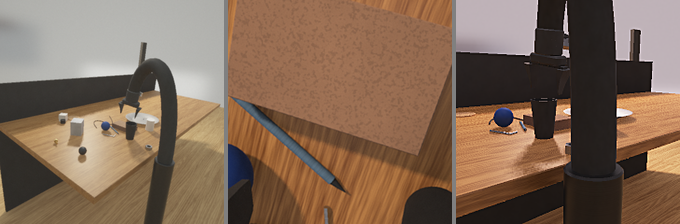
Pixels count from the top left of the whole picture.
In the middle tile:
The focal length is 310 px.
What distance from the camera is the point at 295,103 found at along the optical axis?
21.2cm

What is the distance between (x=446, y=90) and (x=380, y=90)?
0.175ft

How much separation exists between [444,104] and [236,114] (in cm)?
16.4

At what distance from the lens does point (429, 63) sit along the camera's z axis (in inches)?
7.37

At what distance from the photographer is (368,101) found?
0.201m

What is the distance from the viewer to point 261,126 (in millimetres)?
254

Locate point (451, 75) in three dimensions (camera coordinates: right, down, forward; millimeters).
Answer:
(78, -25, 214)

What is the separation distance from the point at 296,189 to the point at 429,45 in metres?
0.161

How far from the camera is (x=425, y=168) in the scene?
0.776 feet

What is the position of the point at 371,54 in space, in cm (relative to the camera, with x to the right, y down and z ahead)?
(2.0, -3.6, 19.3)

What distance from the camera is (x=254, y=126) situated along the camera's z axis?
10.07 inches

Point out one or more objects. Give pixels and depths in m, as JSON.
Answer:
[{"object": "pen", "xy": [286, 140], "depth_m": 0.245}, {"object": "box", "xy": [342, 66], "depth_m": 0.198}, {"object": "hex key", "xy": [326, 215], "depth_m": 0.260}]

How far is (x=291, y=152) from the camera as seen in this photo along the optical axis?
255 millimetres

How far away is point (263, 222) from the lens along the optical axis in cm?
28.1
